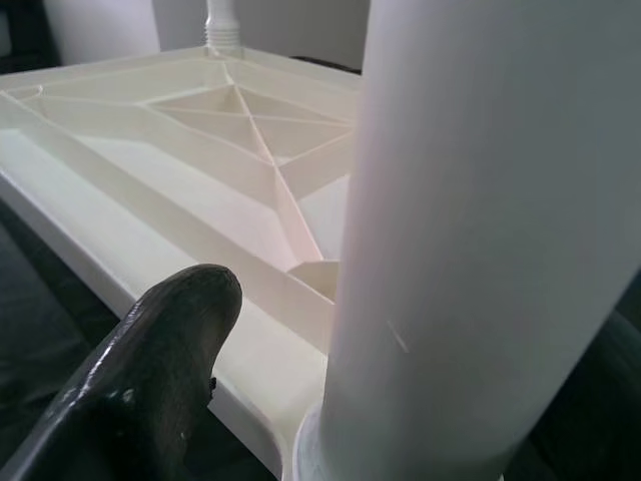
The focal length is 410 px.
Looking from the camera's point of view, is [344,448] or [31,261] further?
[31,261]

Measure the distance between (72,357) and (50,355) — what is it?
0.01 m

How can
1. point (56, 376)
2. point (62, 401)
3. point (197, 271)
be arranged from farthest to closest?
1. point (56, 376)
2. point (197, 271)
3. point (62, 401)

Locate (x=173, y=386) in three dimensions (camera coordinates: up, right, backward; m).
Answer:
(-0.024, -0.023, -0.063)

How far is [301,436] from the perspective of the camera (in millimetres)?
87

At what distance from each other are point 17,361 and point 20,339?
1.3 centimetres

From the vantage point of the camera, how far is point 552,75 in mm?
40

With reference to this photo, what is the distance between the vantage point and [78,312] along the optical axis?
210 millimetres

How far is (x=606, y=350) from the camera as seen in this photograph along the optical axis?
0.06 m

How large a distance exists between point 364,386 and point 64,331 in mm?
196

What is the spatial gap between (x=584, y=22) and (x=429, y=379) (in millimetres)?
46

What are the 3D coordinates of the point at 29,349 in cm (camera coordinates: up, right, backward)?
(-5.5, -14.1, -19.5)

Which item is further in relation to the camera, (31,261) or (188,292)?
(31,261)

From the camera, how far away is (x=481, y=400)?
0.187 ft

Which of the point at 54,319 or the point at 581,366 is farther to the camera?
the point at 54,319

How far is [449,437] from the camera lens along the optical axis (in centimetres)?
6.1

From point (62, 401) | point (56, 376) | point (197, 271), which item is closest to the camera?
point (62, 401)

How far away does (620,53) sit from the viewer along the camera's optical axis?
37mm

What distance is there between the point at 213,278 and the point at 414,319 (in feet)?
0.15

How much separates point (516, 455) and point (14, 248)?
10.91 inches

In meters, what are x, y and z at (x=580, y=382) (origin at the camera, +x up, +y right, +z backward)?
(-0.022, 0.040, -0.061)

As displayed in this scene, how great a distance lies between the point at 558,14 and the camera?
0.125 feet

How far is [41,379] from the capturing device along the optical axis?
18.4cm
